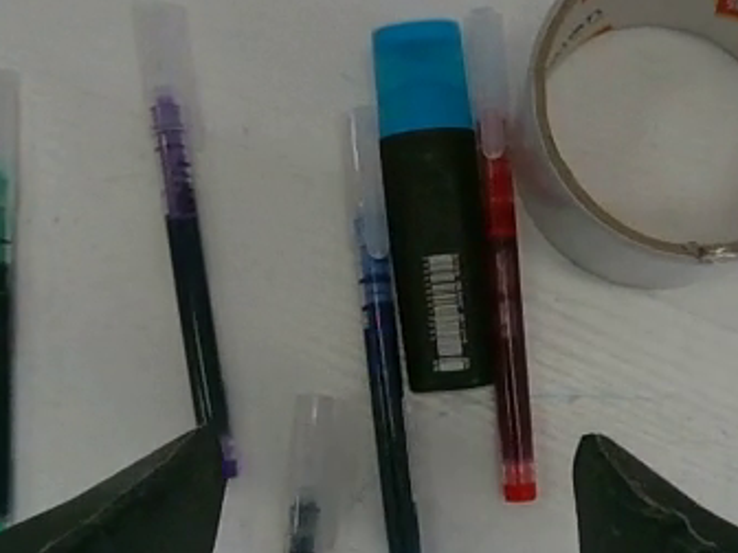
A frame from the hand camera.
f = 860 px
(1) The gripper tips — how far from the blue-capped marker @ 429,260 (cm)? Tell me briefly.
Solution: Something like 10.1 centimetres.
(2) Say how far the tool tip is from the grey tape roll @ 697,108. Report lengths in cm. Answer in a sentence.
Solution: The fingertips are 16.5 centimetres from the grey tape roll @ 697,108.
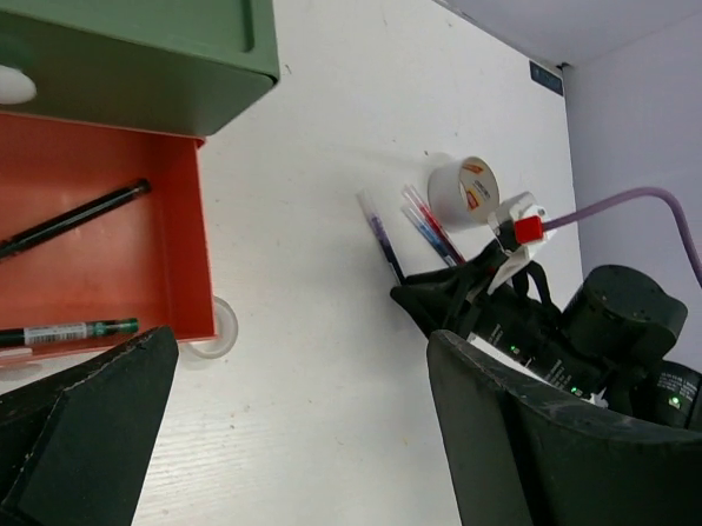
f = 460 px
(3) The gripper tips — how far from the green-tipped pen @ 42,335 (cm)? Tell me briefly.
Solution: Something like 16.7 centimetres.
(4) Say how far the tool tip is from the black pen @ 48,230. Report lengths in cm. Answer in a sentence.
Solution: The fingertips are 17.7 centimetres from the black pen @ 48,230.
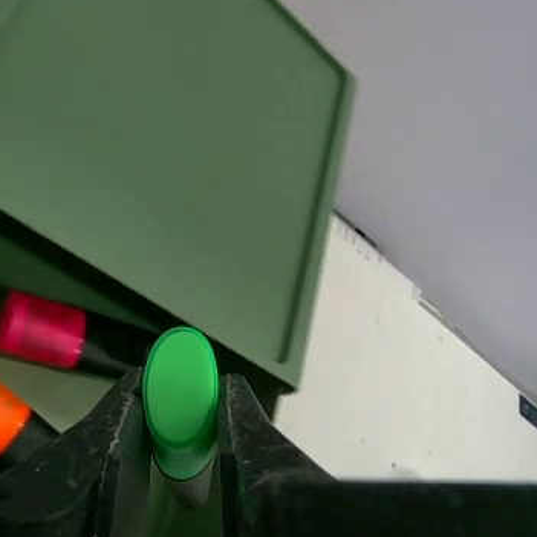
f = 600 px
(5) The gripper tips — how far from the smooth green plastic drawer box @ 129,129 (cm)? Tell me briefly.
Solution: Something like 13.0 centimetres.
